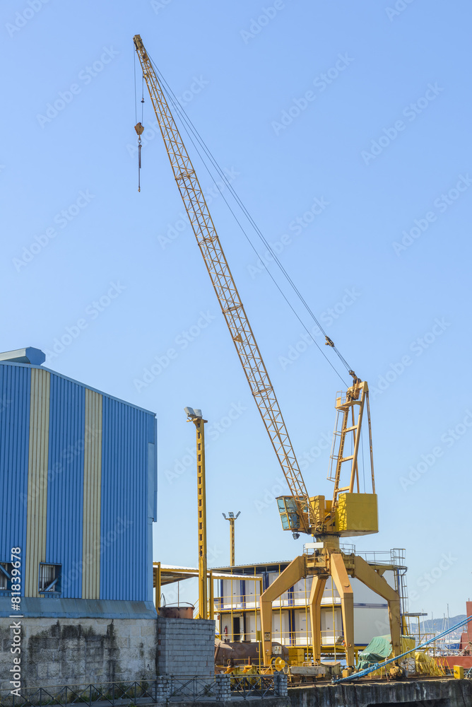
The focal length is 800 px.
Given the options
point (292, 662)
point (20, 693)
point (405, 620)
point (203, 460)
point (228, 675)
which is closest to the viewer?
point (20, 693)

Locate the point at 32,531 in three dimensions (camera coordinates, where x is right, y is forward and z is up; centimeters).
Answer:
(-787, 3098, -689)

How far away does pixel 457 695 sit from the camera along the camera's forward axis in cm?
4788

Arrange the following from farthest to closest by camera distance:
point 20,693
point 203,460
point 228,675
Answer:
point 203,460 > point 228,675 > point 20,693

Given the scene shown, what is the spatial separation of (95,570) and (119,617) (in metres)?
2.20

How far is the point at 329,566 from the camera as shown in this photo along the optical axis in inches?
2314

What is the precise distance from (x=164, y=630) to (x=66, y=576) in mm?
5681

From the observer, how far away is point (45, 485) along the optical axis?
3184cm

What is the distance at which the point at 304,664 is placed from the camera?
51719mm

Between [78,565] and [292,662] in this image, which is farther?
[292,662]

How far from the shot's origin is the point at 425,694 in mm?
46000

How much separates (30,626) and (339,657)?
3812cm

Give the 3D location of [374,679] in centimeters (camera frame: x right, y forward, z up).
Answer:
(807, 4669, -1900)

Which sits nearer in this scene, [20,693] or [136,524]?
[20,693]

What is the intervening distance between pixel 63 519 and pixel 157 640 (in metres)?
7.16

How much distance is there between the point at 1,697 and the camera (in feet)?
93.1

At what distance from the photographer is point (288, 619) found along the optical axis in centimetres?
6569

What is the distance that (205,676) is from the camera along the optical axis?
35250 millimetres

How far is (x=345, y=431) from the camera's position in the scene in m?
66.1

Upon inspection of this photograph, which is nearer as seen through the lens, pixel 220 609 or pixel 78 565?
pixel 78 565

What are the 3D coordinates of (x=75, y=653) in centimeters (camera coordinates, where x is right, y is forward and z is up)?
(-624, 3103, -1164)

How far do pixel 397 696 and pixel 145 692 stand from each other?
682 inches

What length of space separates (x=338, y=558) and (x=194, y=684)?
25098mm
